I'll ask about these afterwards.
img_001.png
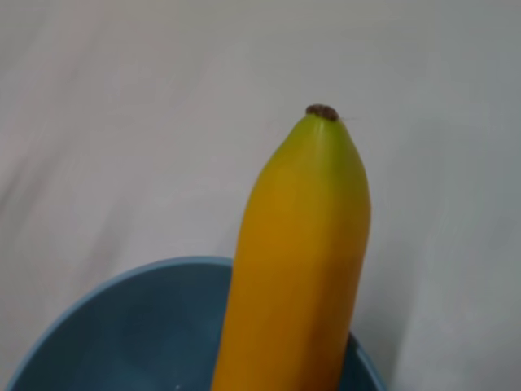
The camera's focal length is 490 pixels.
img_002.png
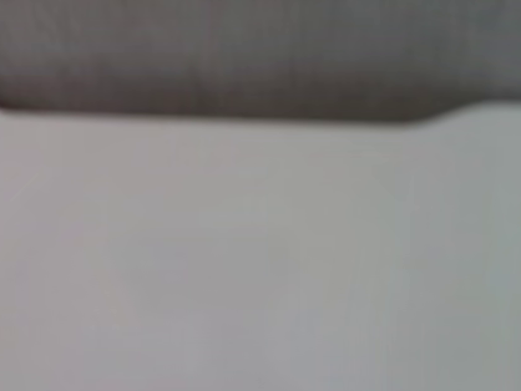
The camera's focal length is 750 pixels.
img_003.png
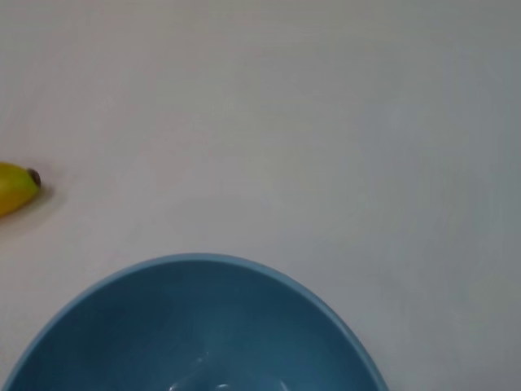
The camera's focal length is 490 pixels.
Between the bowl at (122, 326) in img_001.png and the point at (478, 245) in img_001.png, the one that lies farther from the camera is the point at (478, 245) in img_001.png.
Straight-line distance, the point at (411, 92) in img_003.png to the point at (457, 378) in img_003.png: 15.7 centimetres.
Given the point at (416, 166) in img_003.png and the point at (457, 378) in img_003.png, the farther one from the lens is the point at (416, 166) in img_003.png.
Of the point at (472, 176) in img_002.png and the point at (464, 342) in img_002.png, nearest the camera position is the point at (464, 342) in img_002.png.
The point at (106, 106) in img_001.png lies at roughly 32.5 centimetres from the camera.
